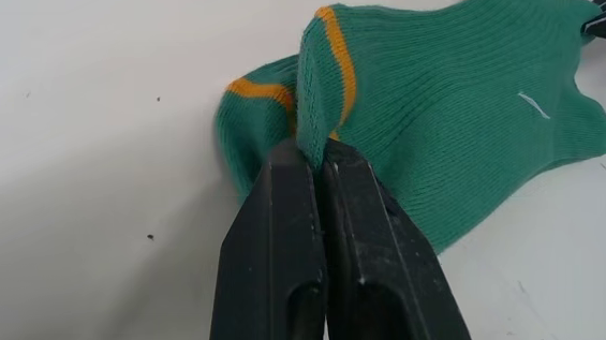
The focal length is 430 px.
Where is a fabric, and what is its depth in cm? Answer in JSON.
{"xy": [458, 99], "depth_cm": 14.7}
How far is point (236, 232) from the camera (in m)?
0.066
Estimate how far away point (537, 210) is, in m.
0.159
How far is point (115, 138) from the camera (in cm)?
10.7
